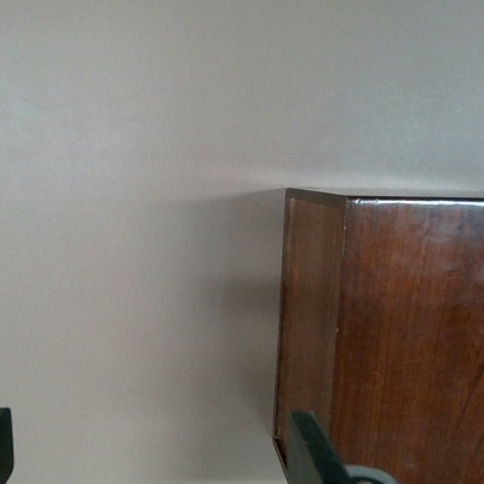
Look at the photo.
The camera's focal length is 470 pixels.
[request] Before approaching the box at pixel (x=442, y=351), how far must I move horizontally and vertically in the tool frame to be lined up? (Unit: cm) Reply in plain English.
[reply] Aligning the claw with the box at pixel (x=442, y=351) in the gripper's frame takes 23.8 centimeters right and 4.0 centimeters down.
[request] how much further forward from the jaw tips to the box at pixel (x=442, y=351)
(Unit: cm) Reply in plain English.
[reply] The box at pixel (x=442, y=351) is 23.8 centimeters ahead.
